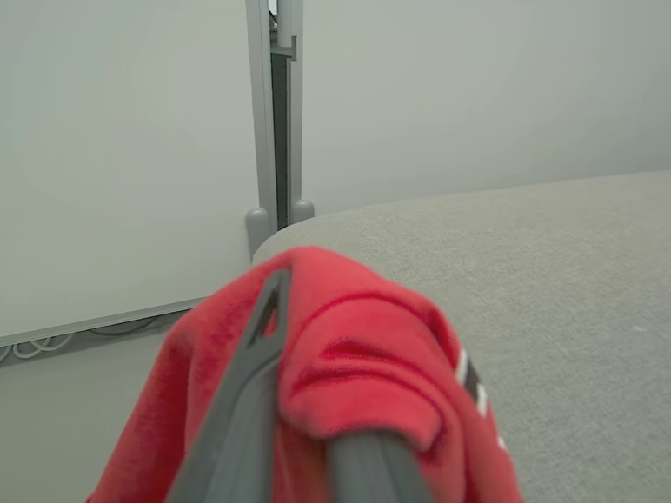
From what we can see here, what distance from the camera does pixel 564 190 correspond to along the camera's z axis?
1.658 feet

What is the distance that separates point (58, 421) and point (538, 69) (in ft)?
3.20

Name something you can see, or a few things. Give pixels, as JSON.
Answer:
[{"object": "garment", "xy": [361, 360]}]

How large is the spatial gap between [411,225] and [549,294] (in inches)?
5.54

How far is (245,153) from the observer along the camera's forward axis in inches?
25.49

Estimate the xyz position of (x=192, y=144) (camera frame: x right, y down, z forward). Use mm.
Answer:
(-209, -156, 611)

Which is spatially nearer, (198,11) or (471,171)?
(198,11)

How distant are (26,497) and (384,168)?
0.72 meters

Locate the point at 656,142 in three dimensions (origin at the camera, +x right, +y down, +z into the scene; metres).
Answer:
(0.710, -0.241, 0.976)

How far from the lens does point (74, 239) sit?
61.2cm

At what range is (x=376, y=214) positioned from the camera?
0.45m

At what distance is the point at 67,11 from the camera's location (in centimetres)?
47.9

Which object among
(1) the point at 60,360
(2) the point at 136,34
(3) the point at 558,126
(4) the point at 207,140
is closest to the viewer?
(2) the point at 136,34

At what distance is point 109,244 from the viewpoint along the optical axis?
0.64m

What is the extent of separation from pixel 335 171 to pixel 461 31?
0.29m

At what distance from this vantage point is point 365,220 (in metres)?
0.44

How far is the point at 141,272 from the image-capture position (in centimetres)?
68.1

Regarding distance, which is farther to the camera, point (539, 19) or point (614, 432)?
point (539, 19)
